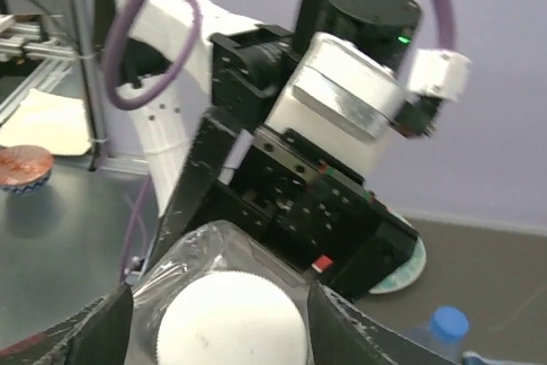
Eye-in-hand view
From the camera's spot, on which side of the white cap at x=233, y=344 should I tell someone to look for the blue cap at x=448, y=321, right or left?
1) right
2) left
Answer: 1) right
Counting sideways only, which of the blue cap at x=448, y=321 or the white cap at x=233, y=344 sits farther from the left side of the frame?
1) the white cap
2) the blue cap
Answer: 2) the blue cap
